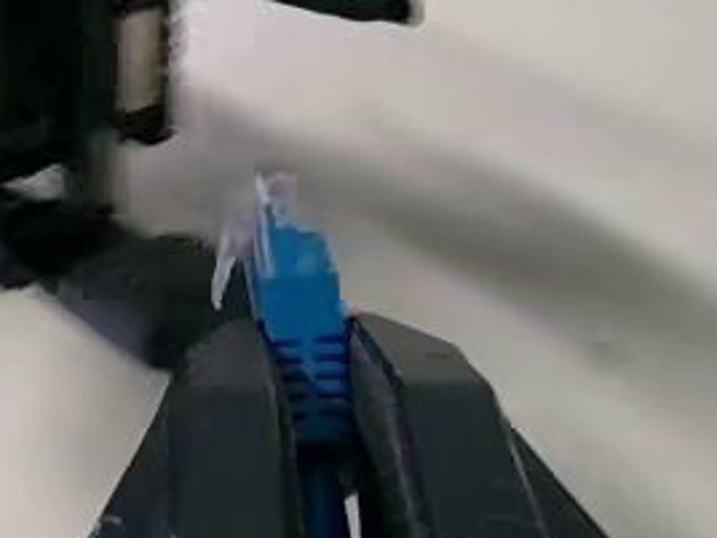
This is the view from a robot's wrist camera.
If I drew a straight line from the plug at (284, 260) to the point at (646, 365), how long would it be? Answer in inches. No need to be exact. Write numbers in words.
four inches
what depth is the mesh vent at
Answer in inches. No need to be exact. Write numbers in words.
not in frame
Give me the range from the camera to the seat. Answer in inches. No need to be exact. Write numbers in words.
can't see any seat
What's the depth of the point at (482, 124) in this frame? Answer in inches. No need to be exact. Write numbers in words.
nine inches
